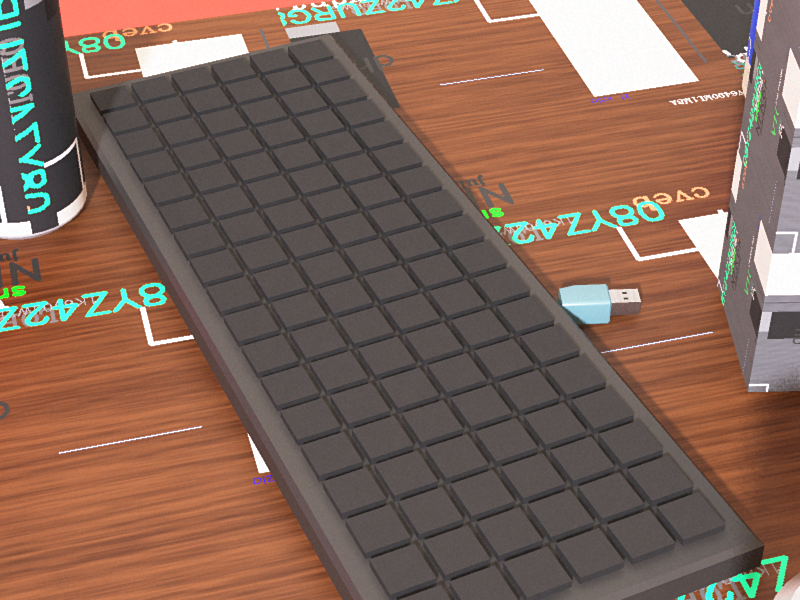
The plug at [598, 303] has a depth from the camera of 63.8 cm.
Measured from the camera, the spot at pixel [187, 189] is 68.5 cm away.
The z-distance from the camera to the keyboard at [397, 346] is 60.9 cm.
